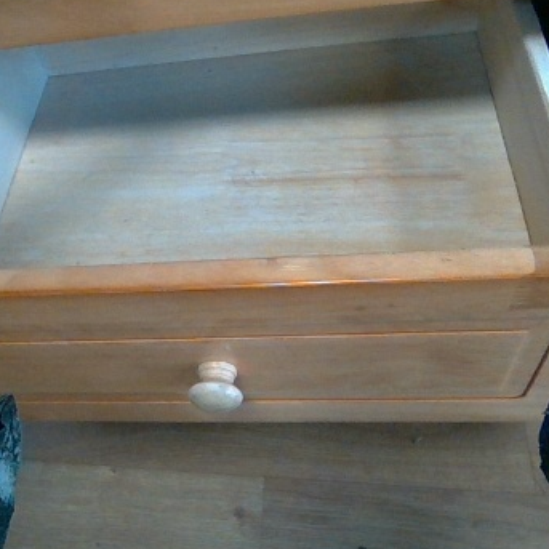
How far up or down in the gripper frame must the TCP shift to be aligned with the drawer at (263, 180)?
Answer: down 8.6 centimetres
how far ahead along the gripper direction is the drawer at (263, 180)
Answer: 30.7 centimetres
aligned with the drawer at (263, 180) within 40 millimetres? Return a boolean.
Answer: false
